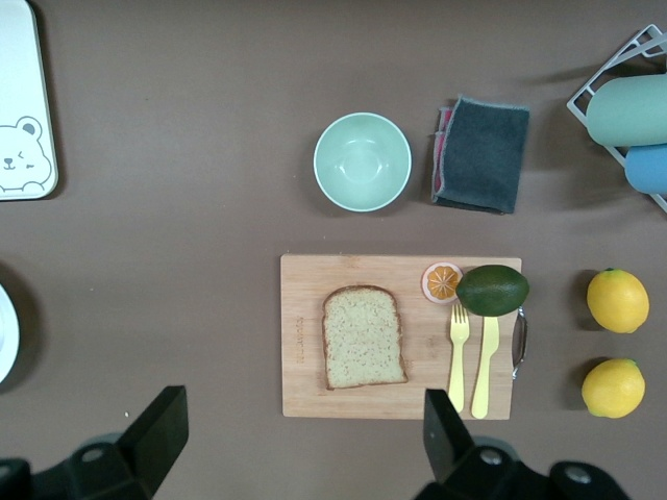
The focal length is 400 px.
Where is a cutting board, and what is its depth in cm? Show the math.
Pixel: (309, 276)
Opposite edges: (399, 418), (400, 256)
Size in pixels = sqrt((400 - 399)^2 + (418 - 256)^2) = 162 px
Actual size ≈ 23.7 cm
Distance = focal length * actual size / size in pixels = 400 * 23.7 / 162 = 58.5 cm
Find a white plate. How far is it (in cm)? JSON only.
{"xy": [7, 315], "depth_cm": 56.3}
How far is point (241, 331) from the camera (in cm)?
58.7
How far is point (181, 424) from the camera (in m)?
0.146
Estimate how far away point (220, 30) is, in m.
0.533
